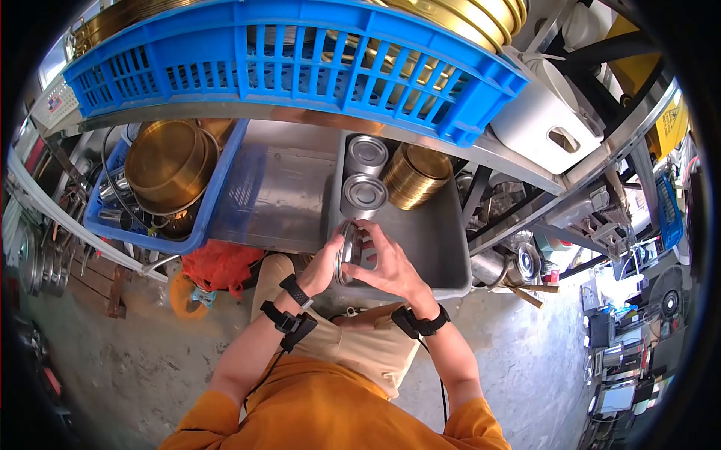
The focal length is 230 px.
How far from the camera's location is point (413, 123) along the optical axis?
203 millimetres

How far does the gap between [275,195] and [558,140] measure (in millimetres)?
707

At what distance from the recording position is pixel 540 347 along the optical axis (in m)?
1.198

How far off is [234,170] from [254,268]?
408mm

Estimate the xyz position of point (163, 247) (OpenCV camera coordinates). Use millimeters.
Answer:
(-399, 47, 355)

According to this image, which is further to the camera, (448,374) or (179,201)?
(179,201)

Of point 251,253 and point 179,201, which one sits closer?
point 179,201

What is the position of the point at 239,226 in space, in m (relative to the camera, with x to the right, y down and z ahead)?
(-0.349, 0.004, 0.638)

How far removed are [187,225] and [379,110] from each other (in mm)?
521

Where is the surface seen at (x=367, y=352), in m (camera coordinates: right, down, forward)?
(0.034, 0.341, 0.548)

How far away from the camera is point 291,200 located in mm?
657

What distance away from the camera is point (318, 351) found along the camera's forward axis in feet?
1.710

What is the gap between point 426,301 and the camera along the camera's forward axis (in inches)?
13.70

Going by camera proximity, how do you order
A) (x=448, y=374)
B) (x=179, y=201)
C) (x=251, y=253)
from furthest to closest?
1. (x=251, y=253)
2. (x=179, y=201)
3. (x=448, y=374)

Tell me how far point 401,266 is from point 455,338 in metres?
0.164

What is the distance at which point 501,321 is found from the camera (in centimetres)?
121.6

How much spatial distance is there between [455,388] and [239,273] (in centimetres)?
77.3

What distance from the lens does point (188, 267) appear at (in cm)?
70.1

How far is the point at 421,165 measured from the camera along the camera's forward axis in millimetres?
635

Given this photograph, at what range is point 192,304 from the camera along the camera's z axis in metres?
0.900

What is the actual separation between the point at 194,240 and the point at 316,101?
36.7 cm

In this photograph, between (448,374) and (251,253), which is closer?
(448,374)

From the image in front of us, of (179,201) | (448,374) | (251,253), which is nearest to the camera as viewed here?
(448,374)
